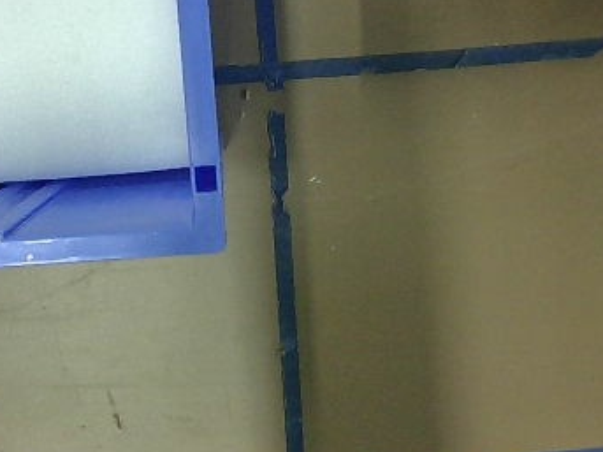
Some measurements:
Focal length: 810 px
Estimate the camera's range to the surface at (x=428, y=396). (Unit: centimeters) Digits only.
48.7

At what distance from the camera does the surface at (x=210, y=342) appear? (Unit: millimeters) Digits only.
470

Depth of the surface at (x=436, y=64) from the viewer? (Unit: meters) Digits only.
0.449

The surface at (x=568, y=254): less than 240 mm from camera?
no

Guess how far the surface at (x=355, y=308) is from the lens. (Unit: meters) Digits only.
0.473

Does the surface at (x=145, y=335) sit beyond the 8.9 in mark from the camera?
yes

